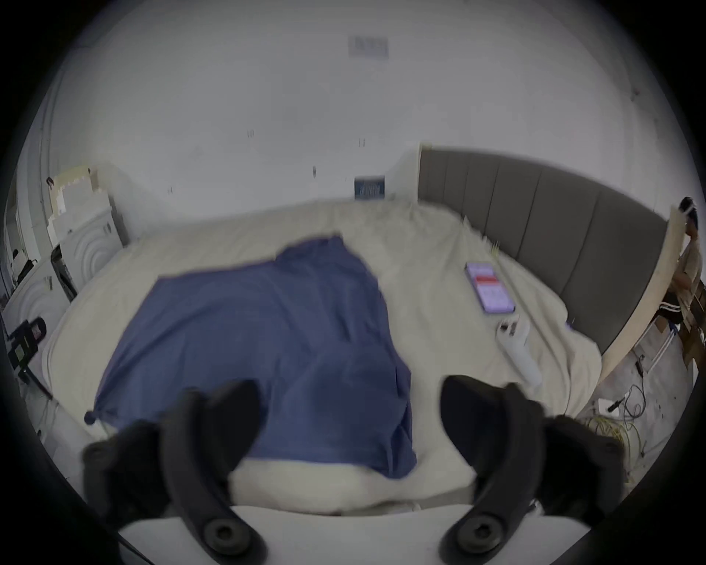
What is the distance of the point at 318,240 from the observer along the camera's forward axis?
0.551m

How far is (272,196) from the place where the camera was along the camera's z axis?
3.573ft

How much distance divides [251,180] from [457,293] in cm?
117.8

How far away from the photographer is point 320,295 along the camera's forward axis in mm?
395

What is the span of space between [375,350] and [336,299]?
5.10 inches

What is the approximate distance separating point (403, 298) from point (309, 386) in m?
0.240

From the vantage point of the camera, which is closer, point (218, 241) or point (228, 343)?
point (228, 343)

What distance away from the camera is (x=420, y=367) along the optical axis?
0.278m

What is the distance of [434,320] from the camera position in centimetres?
34.8

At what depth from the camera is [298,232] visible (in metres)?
0.690

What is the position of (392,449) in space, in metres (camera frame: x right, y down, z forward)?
(0.043, 0.180, 0.177)

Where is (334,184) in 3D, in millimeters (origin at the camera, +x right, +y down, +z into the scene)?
(-108, -560, 1098)

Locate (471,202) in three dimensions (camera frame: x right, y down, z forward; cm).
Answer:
(39.8, -27.0, 60.1)

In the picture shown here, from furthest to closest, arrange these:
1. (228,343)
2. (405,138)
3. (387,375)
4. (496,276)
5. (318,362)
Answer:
(405,138) → (496,276) → (228,343) → (318,362) → (387,375)

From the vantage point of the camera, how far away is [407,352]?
0.988 feet

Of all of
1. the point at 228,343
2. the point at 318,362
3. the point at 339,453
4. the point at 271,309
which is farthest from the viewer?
the point at 271,309

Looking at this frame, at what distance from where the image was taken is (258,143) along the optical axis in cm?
90.3

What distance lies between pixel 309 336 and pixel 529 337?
39.3cm

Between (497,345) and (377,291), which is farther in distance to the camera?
(377,291)

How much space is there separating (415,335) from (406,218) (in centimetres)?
52.6

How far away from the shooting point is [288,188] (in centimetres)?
107.6

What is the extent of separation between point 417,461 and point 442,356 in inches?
6.26

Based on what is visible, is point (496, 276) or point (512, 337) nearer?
point (512, 337)
